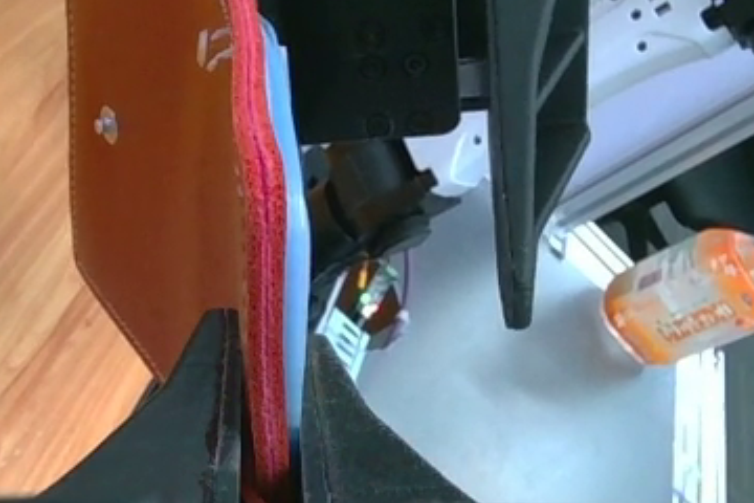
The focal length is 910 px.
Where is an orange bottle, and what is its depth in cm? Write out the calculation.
Location: (694, 300)
Endpoints: (693, 238), (736, 340)
Size in pixels = √((736 - 693)² + (340 - 238)²) = 111 px
Physical size ≈ 10.7 cm
Distance = focal length × physical size / size in pixels = 910 × 10.7 / 111 = 87.7 cm
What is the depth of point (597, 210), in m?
0.942
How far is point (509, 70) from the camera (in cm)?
15.7
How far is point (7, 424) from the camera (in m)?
0.497
